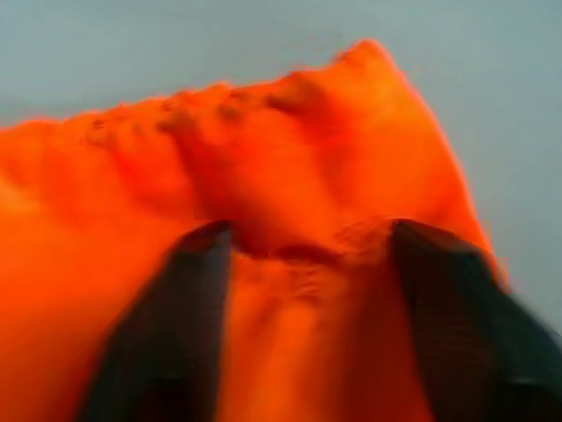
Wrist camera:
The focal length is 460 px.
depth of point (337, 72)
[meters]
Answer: approx. 0.109m
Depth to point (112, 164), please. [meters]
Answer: approx. 0.106m
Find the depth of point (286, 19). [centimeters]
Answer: approx. 11.6cm
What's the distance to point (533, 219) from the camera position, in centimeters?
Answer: approx. 9.8cm
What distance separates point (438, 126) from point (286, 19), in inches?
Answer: approx. 1.8in
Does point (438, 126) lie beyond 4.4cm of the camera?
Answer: yes
